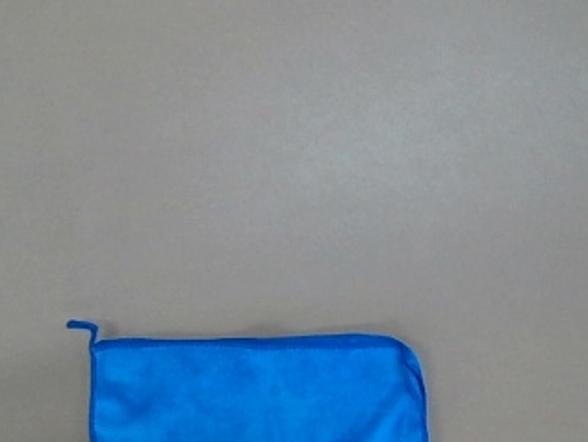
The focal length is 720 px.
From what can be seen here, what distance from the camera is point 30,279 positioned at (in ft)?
2.07

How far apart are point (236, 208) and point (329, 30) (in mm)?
171

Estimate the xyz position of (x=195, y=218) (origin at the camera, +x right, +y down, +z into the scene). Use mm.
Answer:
(-84, -1, 631)

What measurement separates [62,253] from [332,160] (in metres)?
0.25

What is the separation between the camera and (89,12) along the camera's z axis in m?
0.63

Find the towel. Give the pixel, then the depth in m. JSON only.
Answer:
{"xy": [258, 418], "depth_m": 0.626}

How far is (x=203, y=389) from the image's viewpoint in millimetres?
627

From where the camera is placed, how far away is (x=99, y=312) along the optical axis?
0.63 m

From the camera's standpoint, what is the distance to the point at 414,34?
0.63 metres

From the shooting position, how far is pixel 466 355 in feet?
2.06

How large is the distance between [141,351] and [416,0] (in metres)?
0.38

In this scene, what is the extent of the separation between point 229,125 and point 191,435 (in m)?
0.27

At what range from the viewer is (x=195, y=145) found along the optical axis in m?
0.63

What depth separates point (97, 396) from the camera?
24.67 inches

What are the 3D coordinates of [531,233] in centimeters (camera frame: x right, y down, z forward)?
(21.0, 1.1, 62.7)
